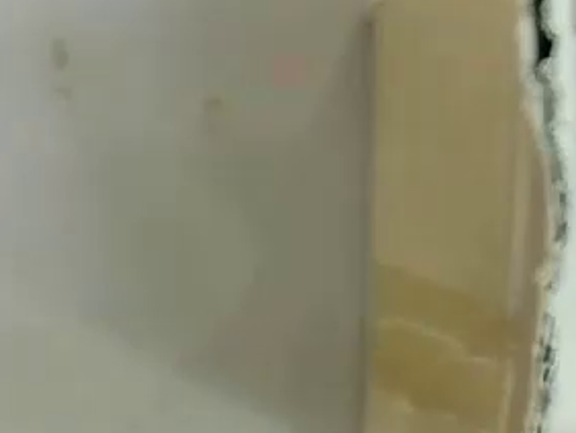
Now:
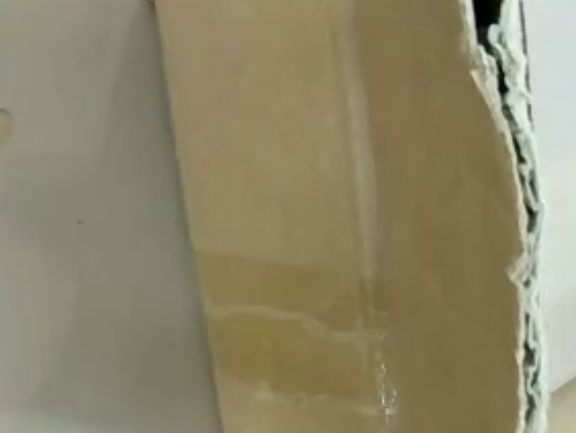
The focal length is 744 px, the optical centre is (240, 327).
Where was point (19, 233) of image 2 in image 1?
[213, 215]
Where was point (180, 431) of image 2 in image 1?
[327, 429]
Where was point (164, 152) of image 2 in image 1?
[362, 165]
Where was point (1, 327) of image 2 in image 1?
[180, 297]
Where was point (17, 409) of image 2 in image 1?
[179, 375]
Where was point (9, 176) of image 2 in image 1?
[213, 161]
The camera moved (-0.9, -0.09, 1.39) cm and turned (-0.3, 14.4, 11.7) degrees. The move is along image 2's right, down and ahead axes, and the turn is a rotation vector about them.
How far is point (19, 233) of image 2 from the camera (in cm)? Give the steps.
In image 1: (213, 215)
Lens distortion: too large to triangulate
Depth ≈ 23.5 cm
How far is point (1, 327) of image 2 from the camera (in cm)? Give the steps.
In image 1: (180, 297)
Lens distortion: too large to triangulate
Depth ≈ 23.7 cm
